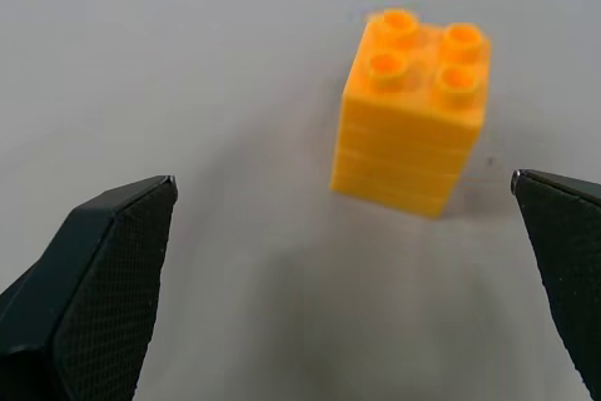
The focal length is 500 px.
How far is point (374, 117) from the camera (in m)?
0.119
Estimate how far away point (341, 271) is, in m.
0.130
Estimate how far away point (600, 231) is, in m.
0.073
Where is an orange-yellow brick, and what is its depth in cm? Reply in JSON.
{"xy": [413, 109], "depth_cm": 11.4}
